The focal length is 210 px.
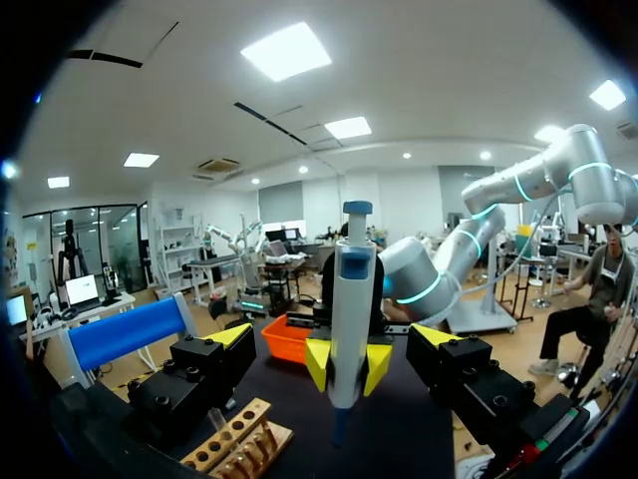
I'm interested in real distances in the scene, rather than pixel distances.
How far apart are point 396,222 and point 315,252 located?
224.4cm

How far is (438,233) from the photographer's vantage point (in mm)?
4817

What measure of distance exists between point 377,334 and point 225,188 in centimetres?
601.7

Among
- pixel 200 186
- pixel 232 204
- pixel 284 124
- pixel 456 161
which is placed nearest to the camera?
pixel 284 124

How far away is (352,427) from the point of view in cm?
30.1

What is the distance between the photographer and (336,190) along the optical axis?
553.4 cm

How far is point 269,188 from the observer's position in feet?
20.417

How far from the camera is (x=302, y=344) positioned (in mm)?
514

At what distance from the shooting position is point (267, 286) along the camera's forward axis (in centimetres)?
298.8

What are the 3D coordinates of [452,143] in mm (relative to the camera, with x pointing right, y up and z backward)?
(2182, 1893, -2956)

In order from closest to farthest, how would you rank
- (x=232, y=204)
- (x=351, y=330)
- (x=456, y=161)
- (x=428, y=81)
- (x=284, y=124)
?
1. (x=351, y=330)
2. (x=428, y=81)
3. (x=284, y=124)
4. (x=456, y=161)
5. (x=232, y=204)

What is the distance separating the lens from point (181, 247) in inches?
150.40

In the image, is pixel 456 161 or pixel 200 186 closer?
pixel 456 161

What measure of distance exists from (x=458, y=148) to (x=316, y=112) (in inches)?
111.24

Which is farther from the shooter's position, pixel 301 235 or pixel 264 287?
pixel 301 235

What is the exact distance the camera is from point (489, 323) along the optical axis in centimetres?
160.1

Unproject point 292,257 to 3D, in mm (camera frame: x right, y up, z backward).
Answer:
(-442, -101, -2533)

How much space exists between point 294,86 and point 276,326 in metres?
2.205

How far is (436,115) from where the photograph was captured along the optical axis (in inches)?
88.82

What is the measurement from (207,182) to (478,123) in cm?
576.6

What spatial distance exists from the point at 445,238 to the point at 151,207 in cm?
692.5

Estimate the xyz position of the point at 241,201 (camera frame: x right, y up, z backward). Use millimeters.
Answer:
(-2649, 1471, -5914)
